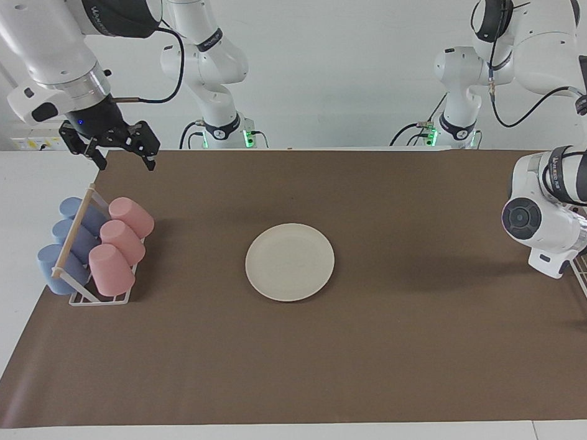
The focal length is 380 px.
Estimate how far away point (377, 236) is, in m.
1.056
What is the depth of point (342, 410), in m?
0.796
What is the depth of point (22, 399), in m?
0.794
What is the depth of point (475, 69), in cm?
111.9
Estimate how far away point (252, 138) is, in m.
1.405
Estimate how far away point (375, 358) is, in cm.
86.5
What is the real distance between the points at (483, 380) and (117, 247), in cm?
86.6
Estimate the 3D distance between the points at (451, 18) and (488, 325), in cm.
122.4
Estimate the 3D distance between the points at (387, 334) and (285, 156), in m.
0.651
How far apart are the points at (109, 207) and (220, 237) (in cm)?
27.1
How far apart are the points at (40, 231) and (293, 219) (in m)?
0.681
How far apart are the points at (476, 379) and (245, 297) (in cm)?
56.8
